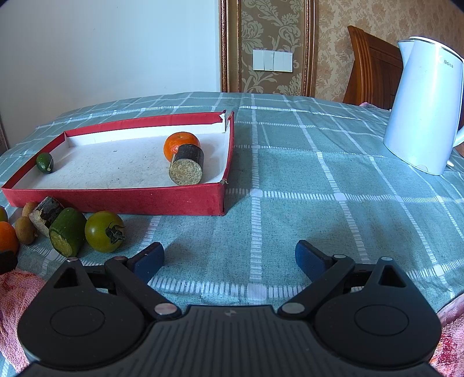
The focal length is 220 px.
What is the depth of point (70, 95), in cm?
72.3
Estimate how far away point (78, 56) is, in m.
0.63
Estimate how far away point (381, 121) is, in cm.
45.8
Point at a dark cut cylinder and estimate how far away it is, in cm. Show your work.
Pixel: (186, 169)
Endpoints: (170, 163), (202, 166)
Apparent size = √((202 - 170)² + (166 - 163)²) = 32 px
Physical size ≈ 3.2 cm
Distance = focal length · physical size / apparent size = 220 · 3.2 / 32 = 22.0 cm
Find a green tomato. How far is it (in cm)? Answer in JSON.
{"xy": [103, 227], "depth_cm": 14.2}
